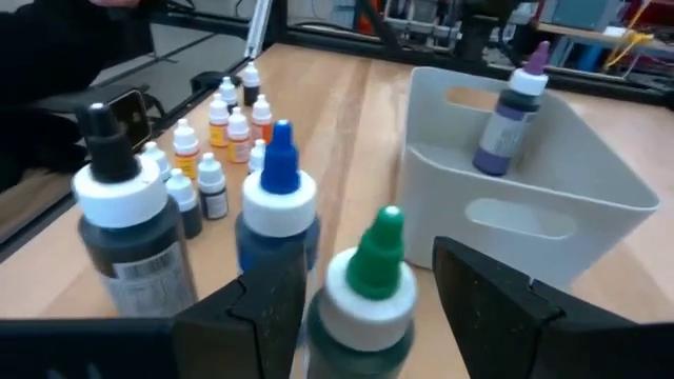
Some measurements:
Right now, the green-tipped bottle near (363,284) is 0.022 m from the gripper tips.
